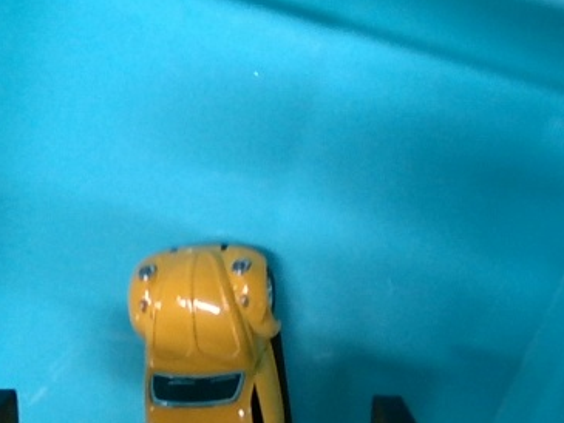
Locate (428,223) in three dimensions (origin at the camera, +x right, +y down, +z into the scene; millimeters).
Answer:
(46, 4, 196)

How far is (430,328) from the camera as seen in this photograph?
20.4 centimetres

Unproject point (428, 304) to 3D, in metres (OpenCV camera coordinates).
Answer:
(0.048, 0.031, 0.202)

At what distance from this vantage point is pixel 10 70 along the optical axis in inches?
7.92

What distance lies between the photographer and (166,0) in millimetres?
190

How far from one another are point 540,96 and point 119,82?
132 millimetres

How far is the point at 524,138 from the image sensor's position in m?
0.186

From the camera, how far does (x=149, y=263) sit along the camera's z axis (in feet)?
0.647

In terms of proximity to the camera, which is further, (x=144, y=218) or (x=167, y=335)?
(x=144, y=218)

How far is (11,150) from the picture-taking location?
20.8 centimetres

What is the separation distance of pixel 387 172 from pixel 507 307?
0.191ft

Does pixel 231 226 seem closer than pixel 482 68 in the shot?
No

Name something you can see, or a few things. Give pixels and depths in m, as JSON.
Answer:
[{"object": "yellow beetle car", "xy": [212, 406], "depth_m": 0.182}]

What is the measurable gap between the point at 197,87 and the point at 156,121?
18 mm

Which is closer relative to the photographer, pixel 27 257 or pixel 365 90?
pixel 365 90

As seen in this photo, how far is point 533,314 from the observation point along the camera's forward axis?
197 mm

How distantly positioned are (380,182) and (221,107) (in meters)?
0.057

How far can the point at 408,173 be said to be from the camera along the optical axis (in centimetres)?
19.3
